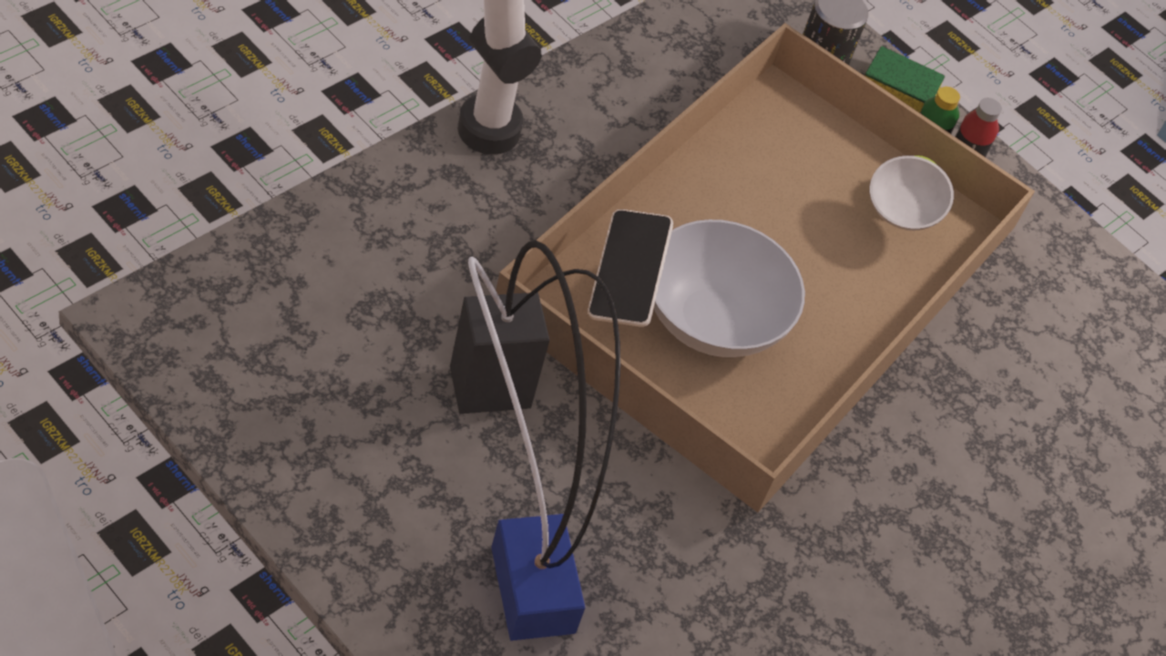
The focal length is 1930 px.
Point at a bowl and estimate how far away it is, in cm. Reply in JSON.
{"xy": [911, 193], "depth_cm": 245.2}
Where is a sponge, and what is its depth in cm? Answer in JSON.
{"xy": [904, 77], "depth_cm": 260.4}
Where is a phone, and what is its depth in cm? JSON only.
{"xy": [631, 267], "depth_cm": 227.8}
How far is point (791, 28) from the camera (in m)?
2.567
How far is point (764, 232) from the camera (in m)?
2.444
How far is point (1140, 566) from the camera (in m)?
2.247
